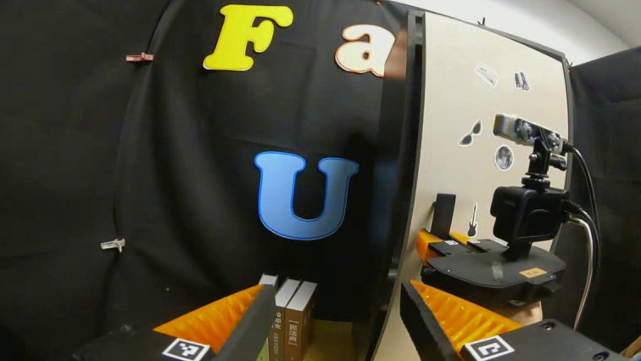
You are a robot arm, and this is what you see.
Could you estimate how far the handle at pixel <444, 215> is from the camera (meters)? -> ~0.386 meters
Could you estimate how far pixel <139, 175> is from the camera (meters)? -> ~0.761 meters
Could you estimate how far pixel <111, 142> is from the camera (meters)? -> ~0.686 meters
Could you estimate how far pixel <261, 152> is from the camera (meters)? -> ~0.818 meters
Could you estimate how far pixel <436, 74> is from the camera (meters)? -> ~0.410 meters
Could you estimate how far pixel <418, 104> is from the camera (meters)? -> ~0.415 meters
